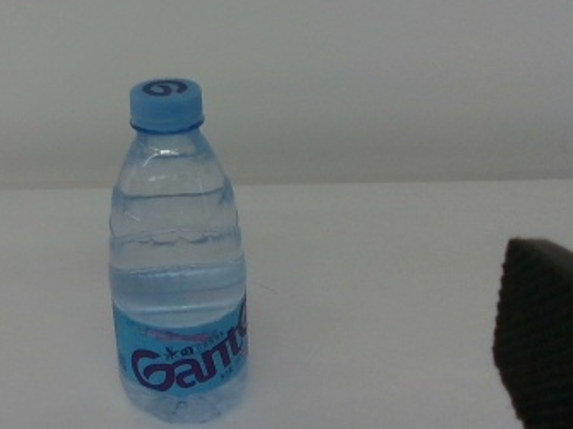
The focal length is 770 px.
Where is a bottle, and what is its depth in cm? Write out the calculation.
Position in the image: (177, 250)
Endpoints: (110, 253), (242, 247)
Size in pixels = √((242 - 110)² + (253 - 247)²) = 132 px
True size ≈ 5.9 cm
Depth = focal length × true size / size in pixels = 770 × 5.9 / 132 = 34.4 cm
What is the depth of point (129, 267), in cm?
33.9
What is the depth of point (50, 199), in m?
0.580
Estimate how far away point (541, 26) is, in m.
0.611
